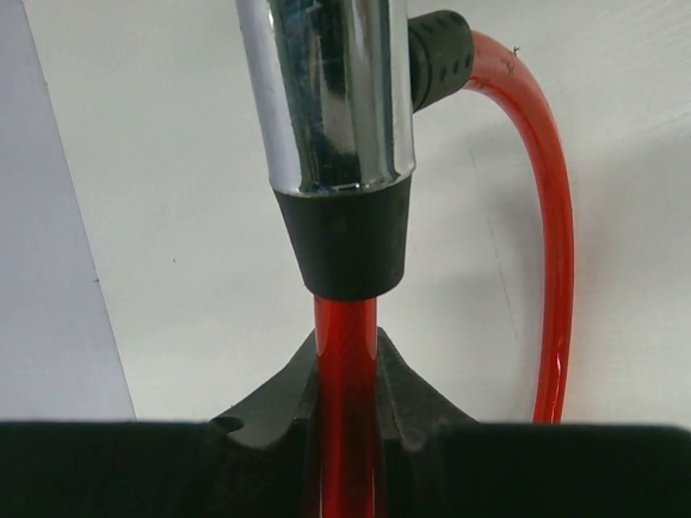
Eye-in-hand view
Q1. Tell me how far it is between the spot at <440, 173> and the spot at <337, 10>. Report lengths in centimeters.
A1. It's about 19.2 centimeters.

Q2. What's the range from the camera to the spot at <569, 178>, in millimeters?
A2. Estimated at 207 millimeters.

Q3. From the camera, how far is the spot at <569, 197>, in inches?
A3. Roughly 7.6 inches.

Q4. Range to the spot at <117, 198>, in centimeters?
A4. Roughly 46.9 centimeters.

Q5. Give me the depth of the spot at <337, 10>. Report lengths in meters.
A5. It's about 0.062 meters away.

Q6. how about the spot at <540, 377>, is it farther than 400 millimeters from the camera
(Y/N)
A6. N

